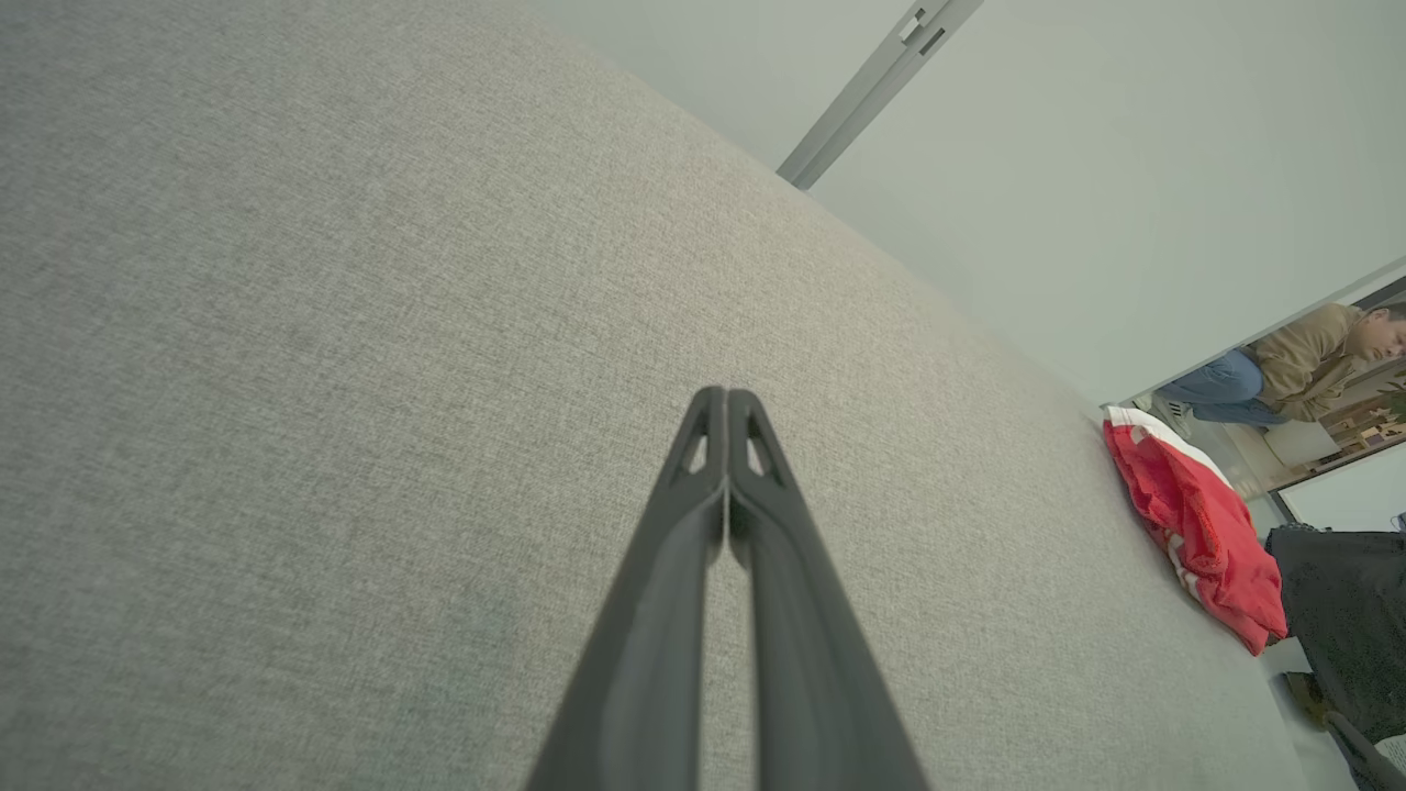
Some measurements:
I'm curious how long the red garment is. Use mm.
Around 236 millimeters.

